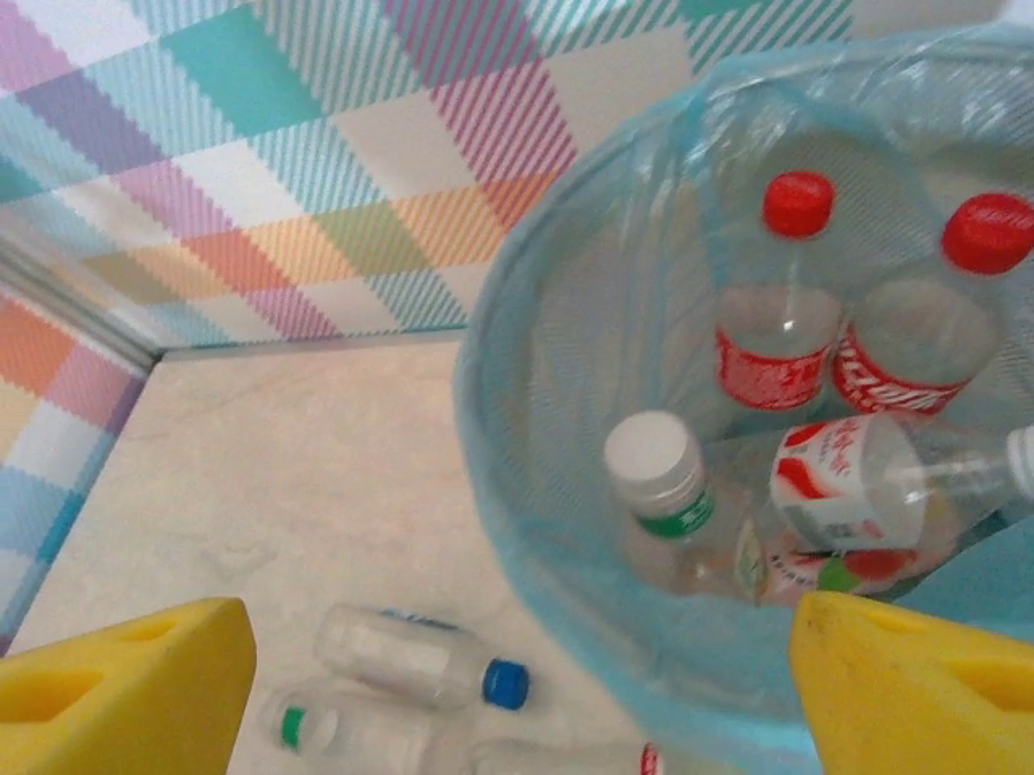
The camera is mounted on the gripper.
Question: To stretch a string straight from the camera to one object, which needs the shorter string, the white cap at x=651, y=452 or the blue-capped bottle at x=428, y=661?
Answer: the white cap

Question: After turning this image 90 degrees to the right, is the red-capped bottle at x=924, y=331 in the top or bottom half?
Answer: bottom

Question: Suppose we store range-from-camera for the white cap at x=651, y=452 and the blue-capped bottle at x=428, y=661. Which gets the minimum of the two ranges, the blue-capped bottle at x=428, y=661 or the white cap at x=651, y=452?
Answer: the white cap

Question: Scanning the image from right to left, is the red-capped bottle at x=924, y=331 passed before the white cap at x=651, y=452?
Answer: yes

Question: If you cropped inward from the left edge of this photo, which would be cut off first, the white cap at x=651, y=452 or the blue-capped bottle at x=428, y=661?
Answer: the blue-capped bottle

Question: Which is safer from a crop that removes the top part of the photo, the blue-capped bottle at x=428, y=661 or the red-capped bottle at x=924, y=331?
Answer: the blue-capped bottle

